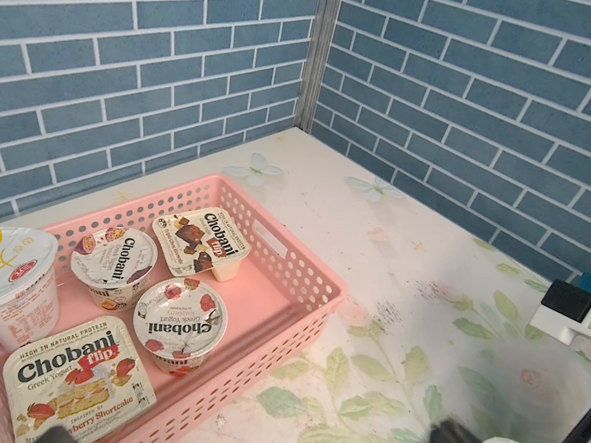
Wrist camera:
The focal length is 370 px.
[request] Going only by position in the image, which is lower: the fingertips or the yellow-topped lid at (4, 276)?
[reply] the fingertips
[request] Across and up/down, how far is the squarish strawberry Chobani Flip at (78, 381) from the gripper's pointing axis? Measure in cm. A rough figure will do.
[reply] 15 centimeters left, 18 centimeters down
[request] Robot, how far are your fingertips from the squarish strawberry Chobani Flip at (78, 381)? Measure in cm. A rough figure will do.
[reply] about 29 centimeters
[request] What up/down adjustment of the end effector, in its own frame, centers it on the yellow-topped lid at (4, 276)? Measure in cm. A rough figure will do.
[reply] 11 centimeters down
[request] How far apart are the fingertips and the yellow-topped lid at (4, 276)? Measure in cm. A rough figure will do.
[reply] about 33 centimeters
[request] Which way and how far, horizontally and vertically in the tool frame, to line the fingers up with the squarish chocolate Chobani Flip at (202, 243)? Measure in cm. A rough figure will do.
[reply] 6 centimeters left, 15 centimeters down
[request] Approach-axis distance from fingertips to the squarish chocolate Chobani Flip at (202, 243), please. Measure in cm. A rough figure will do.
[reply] about 34 centimeters
